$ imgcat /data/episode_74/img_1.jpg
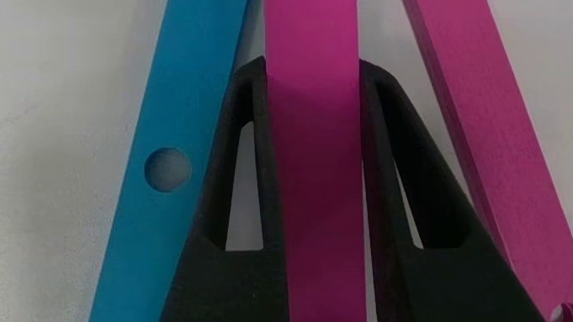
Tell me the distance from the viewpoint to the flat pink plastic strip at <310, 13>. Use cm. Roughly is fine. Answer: 11
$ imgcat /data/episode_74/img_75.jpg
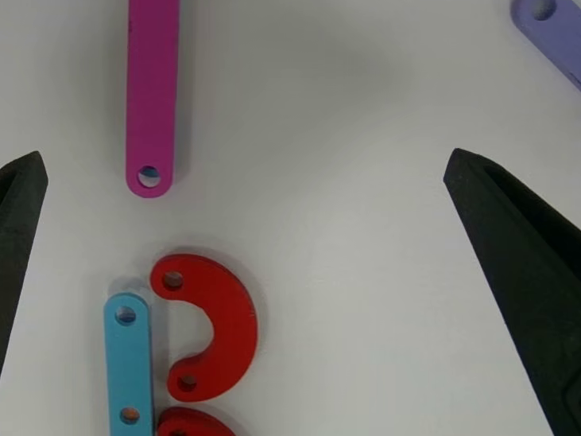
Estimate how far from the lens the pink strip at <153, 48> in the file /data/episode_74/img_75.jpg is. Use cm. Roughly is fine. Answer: 19
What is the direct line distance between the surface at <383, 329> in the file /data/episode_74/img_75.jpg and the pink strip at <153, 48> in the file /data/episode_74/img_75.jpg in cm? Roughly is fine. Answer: 16
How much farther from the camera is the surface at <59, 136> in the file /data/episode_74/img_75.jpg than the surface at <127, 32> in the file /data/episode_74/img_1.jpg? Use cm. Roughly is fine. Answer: 9
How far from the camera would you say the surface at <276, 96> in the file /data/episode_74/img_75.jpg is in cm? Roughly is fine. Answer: 22
